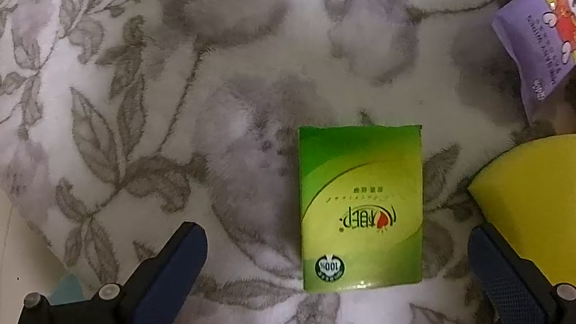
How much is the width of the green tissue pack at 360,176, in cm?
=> 4.6 cm
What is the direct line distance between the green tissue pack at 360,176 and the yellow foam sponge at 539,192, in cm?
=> 7.9 cm
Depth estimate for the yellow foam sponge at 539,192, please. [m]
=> 0.113 m
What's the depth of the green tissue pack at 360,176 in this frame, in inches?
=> 4.5 in
